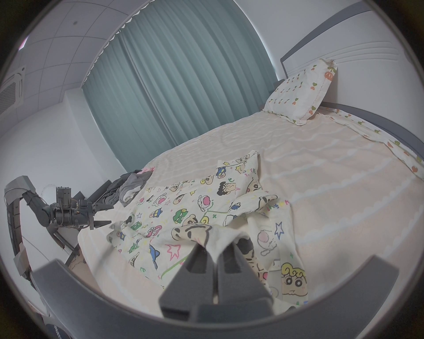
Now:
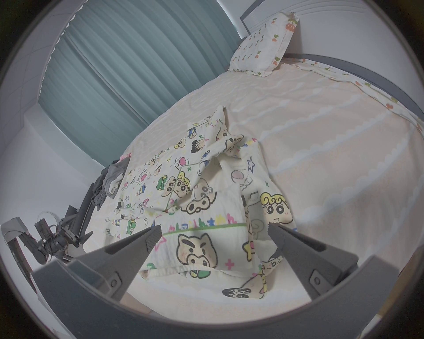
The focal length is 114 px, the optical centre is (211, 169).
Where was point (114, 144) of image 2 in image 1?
[140, 152]
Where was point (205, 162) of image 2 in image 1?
[233, 216]
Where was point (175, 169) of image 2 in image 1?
[197, 207]
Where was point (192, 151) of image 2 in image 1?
[218, 192]
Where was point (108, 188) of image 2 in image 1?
[122, 195]
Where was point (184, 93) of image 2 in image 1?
[217, 124]
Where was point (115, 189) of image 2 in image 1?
[129, 199]
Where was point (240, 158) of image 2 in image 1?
[268, 217]
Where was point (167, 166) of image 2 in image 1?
[189, 200]
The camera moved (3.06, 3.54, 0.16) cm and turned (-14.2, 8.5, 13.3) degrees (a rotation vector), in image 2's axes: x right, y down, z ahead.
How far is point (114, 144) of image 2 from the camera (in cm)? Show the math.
In image 1: (140, 152)
Lens distortion: too large to triangulate
Depth ≈ 164.6 cm
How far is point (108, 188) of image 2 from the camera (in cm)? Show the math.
In image 1: (122, 195)
Lens distortion: too large to triangulate
Depth ≈ 50.8 cm
